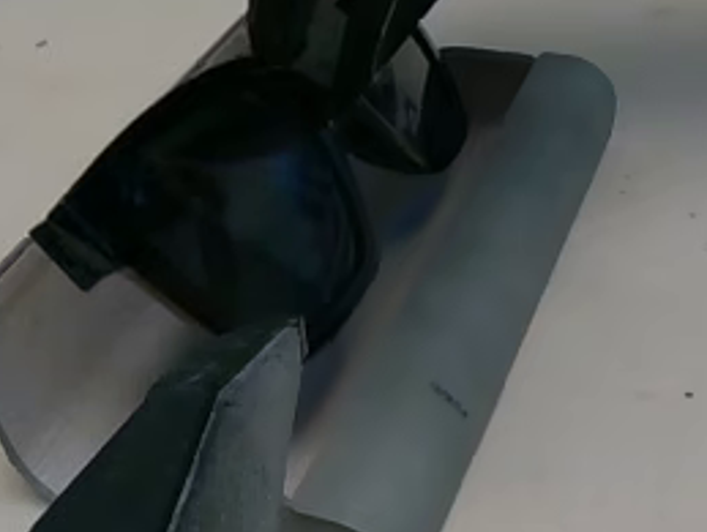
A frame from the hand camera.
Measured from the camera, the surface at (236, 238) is 0.196 m away.
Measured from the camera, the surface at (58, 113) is 0.343 m away.
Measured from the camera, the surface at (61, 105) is 0.345 m away.
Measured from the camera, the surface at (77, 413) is 0.227 m away.
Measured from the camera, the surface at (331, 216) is 0.205 m away.
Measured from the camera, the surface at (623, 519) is 0.200 m away.
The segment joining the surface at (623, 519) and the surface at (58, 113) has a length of 0.222 m.
